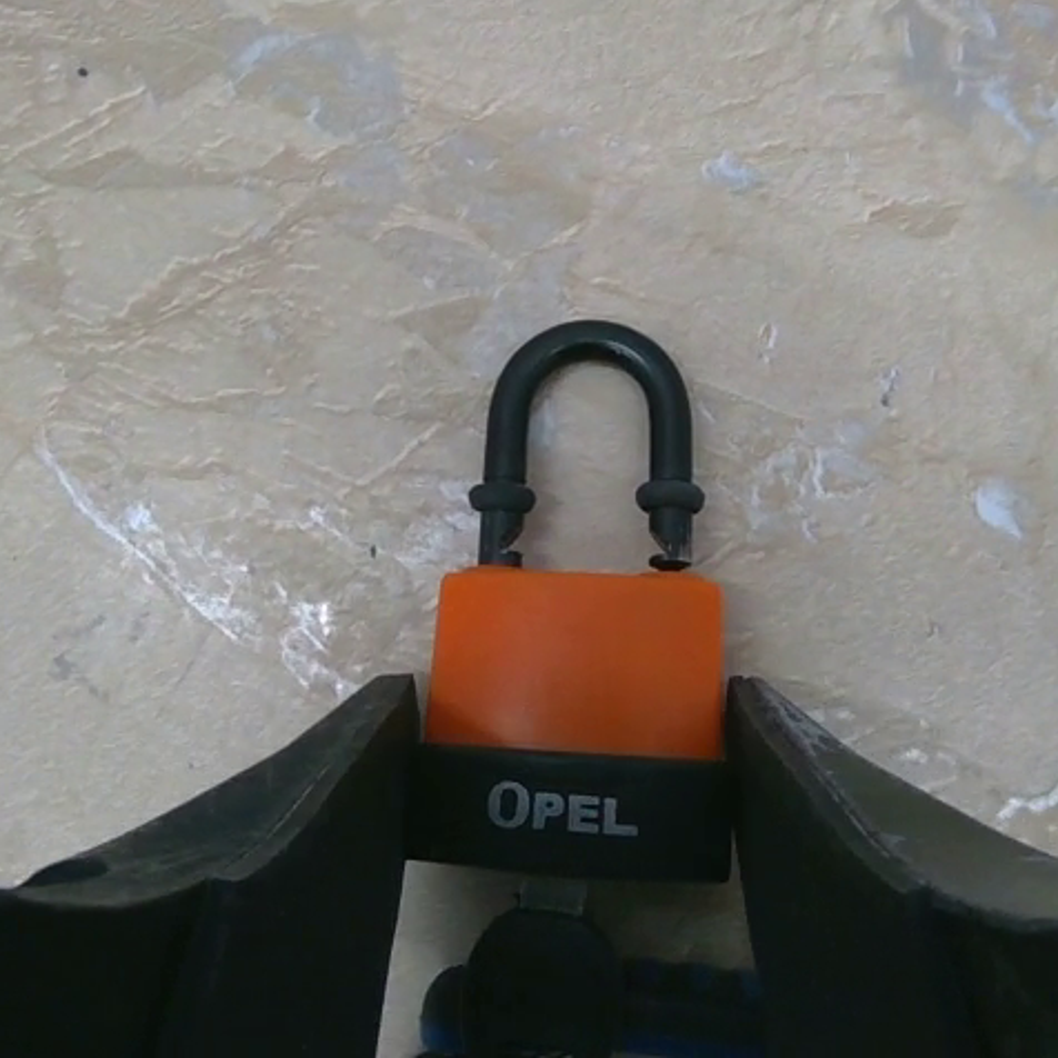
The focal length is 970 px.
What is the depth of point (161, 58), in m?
0.168
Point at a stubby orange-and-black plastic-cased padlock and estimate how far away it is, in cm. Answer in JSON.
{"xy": [572, 785], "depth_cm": 12.9}
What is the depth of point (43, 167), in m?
0.168
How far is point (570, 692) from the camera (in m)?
0.134
